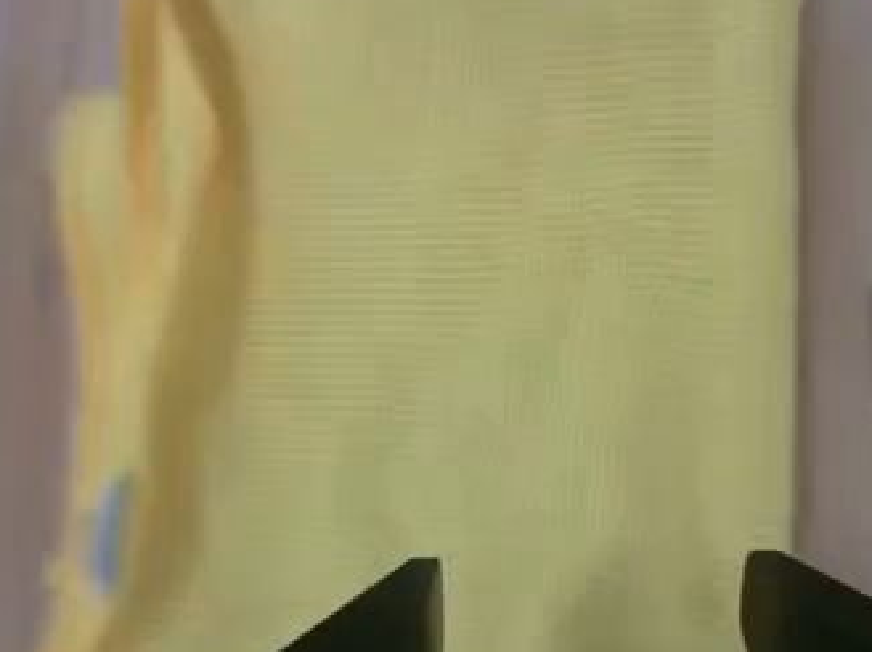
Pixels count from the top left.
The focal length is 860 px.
<question>Project the fingertip-to-yellow towel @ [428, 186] vector onto the approach axis: how long is it? In cm, please.</question>
<answer>I'd say 7.2 centimetres.</answer>
<question>Which vertical way does the arm shift, in its camera's picture, to aim straight at the yellow towel?</question>
<answer>Nudge it up.</answer>
<question>Determine the left-right offset of the yellow towel from the fingertips. In cm, please.</question>
<answer>2.6 centimetres left to line up with the yellow towel.</answer>
